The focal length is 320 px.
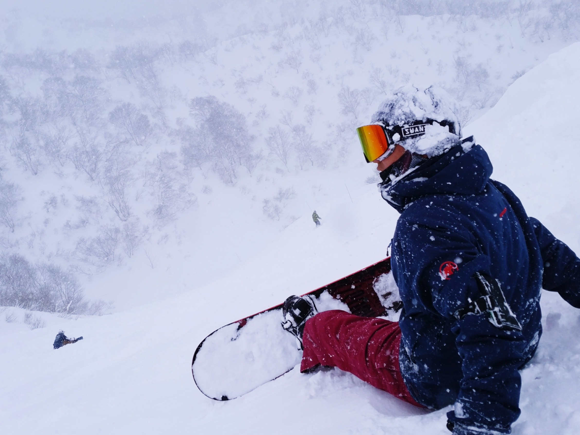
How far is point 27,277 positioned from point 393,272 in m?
33.0

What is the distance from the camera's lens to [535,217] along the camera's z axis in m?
3.90

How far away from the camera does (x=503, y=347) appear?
4.24 feet

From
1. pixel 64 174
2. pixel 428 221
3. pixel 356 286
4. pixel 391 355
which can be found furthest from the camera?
pixel 64 174

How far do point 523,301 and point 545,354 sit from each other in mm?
451

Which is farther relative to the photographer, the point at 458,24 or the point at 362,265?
the point at 458,24

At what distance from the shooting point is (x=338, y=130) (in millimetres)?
36872

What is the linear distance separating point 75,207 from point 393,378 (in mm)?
39042

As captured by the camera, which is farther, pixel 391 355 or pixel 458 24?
pixel 458 24

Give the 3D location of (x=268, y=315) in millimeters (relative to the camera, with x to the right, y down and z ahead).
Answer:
(-247, 1109, 3663)

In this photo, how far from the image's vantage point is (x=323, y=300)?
3634 mm

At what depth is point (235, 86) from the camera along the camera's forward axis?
44928 millimetres

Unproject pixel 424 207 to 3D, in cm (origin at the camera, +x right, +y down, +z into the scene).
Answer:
(61, -5, 151)

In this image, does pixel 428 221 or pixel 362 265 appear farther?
pixel 362 265

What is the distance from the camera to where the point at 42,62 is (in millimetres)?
49917

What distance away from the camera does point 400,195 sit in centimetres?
165

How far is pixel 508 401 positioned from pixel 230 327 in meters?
2.95

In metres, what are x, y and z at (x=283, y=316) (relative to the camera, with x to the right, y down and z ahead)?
(-0.07, 1.04, 3.42)

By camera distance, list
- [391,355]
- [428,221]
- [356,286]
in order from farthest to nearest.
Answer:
[356,286], [391,355], [428,221]

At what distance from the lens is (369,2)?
4813 centimetres

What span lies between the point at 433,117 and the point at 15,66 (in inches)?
2639

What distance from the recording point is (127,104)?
43365 mm

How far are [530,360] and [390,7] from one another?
2143 inches
